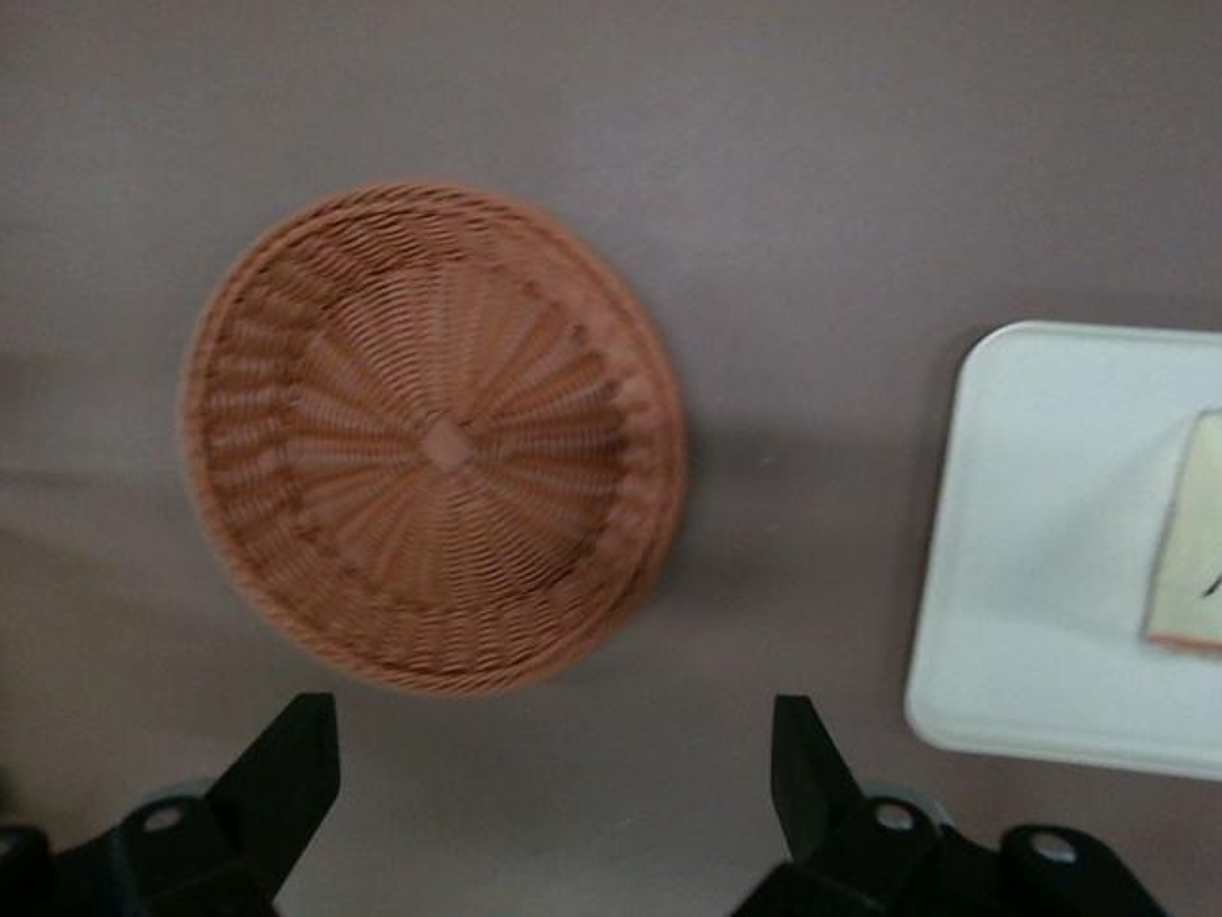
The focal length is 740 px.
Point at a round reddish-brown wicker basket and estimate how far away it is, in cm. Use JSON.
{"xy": [434, 444], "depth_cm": 45.7}
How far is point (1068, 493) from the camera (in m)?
0.433
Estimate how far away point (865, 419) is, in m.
0.439
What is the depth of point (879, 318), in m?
0.426
